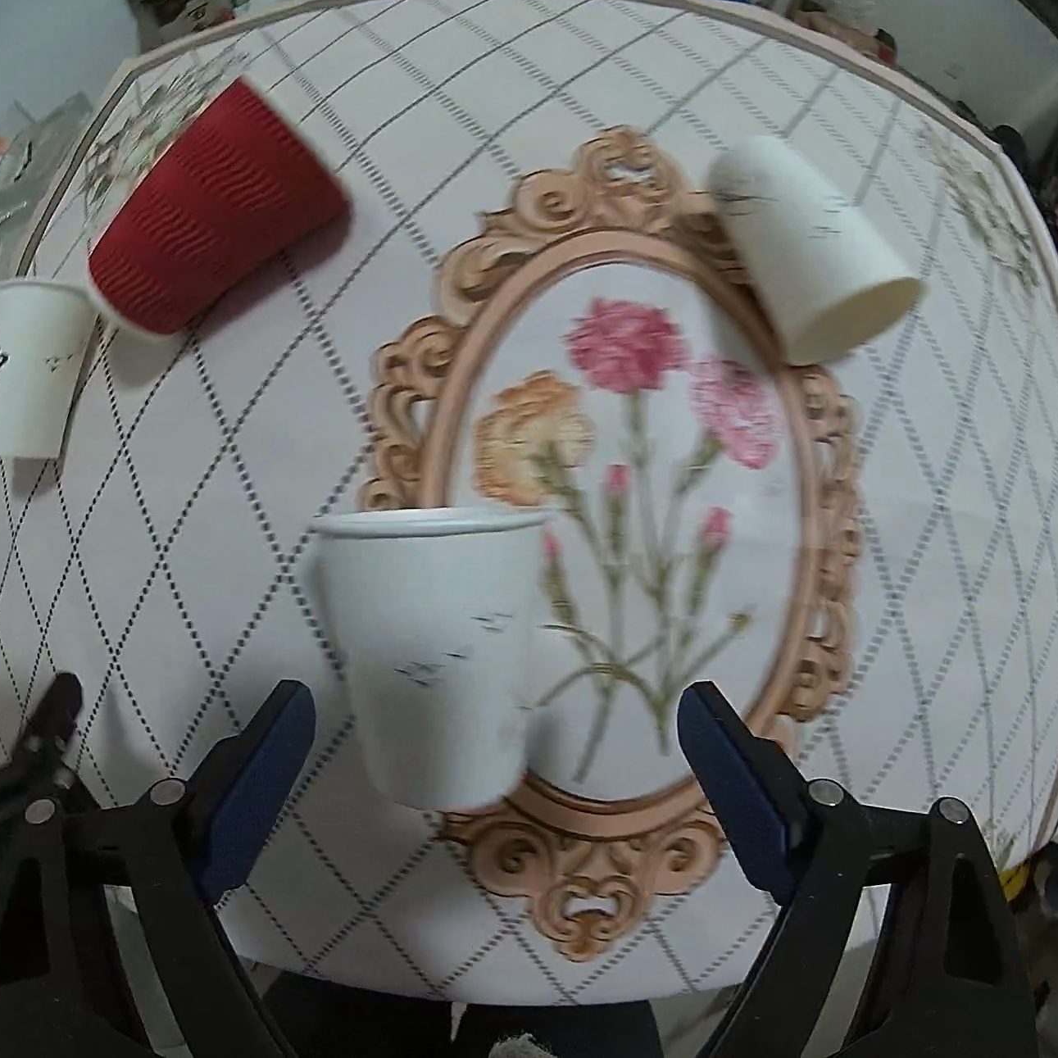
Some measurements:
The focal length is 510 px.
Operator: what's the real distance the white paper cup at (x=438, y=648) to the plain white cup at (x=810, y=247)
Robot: Roughly 19 cm in a straight line.
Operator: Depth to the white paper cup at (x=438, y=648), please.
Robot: The camera is 13 cm from the white paper cup at (x=438, y=648).
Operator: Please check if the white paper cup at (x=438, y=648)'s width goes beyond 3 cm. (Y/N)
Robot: Y.
